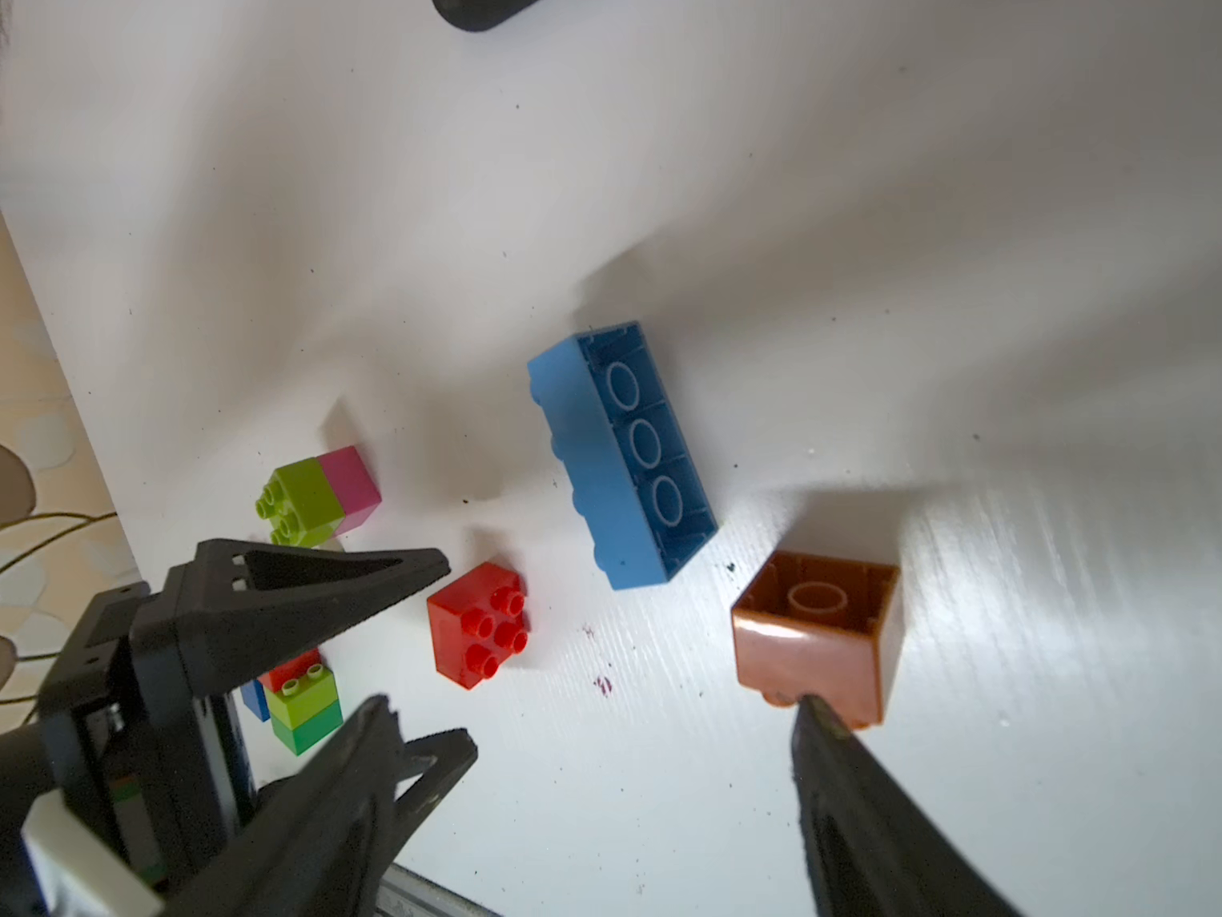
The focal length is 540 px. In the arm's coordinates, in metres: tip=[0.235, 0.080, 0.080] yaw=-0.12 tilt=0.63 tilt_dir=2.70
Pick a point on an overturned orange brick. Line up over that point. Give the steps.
Overturned orange brick: at (813, 629)
Going straight down, the gripper lands at: (736, 559)
Offset right in the picture ≈ 0.027 m
Offset up in the picture ≈ 0.005 m (measured parallel to the ground, though from here the point appears below the landing spot)
Picture right, in the arm's axes = (cos(yaw), sin(yaw)) = (cos(-0.12), sin(-0.12)) = (0.993, -0.120)
Picture up, in the arm's axes = (-sin(yaw), cos(yaw)) = (0.120, 0.993)
Move = offset right × picture right + offset up × picture up = 0.027 × (0.993, -0.120) + 0.005 × (0.120, 0.993) = (0.027, 0.002) m
Goal = tip + move = (0.235, 0.080) + (0.027, 0.002) = (0.262, 0.082) m
Length of the move = √(0.027² + 0.002²) = 0.027 m
Lined up already (within 0.02 m)? 0.027 ≥ 0.02, so no
